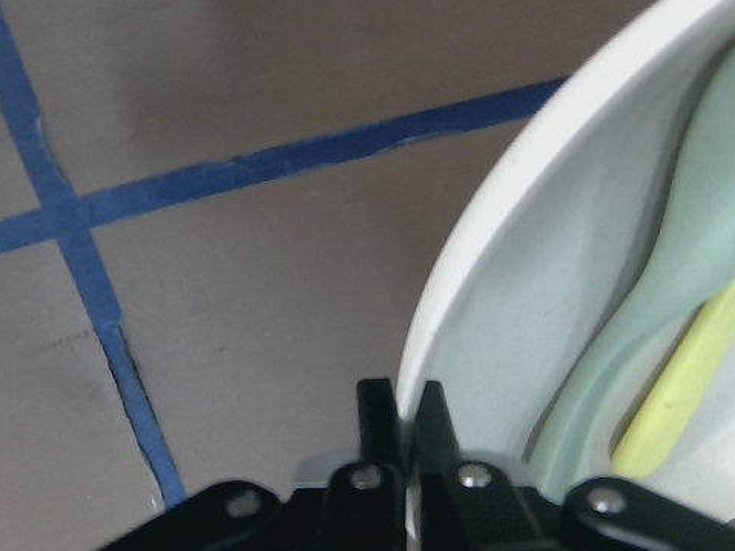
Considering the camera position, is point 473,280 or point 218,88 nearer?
point 473,280

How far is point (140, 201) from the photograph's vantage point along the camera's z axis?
0.670 ft

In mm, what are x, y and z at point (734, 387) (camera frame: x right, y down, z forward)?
(117, 36, 233)

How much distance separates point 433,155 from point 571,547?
138mm

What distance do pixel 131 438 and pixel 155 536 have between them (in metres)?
0.153

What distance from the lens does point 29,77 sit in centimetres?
18.2

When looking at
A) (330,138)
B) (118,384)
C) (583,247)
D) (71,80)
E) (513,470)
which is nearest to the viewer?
(513,470)

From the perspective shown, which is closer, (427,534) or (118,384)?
(427,534)

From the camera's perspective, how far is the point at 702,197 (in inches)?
6.11

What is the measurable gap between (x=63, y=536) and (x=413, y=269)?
15.6cm

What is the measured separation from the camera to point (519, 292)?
0.164 metres

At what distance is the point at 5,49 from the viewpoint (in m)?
0.178

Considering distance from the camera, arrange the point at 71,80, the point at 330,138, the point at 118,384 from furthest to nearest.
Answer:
the point at 118,384 > the point at 330,138 > the point at 71,80

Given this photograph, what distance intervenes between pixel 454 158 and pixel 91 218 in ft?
0.357

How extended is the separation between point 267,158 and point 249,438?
0.102m

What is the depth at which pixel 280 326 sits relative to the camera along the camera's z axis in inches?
9.18

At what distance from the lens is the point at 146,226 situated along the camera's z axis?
0.683 feet

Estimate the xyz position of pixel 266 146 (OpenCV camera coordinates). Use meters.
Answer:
(-0.029, -0.037, 0.205)

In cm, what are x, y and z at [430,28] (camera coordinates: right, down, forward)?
(1.8, -6.9, 19.9)

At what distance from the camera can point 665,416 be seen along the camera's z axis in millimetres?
210

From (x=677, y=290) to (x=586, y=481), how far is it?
7.3cm

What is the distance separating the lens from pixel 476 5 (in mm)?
199

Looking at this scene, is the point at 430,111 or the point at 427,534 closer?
the point at 427,534
